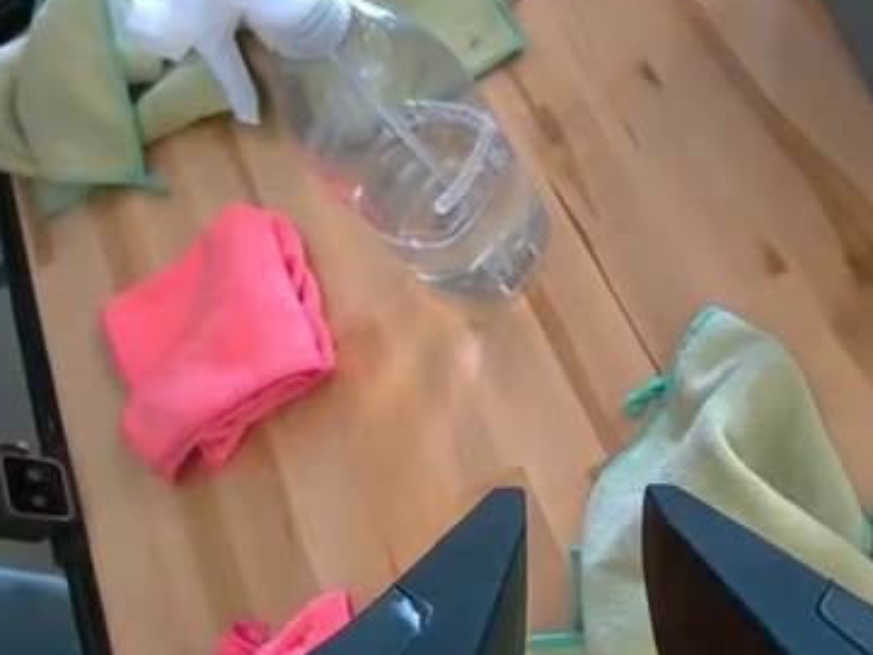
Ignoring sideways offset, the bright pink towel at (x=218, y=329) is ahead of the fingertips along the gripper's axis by 14 inches.
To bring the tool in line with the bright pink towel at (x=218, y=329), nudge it left.
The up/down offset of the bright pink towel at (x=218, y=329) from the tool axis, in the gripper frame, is 3 inches down.
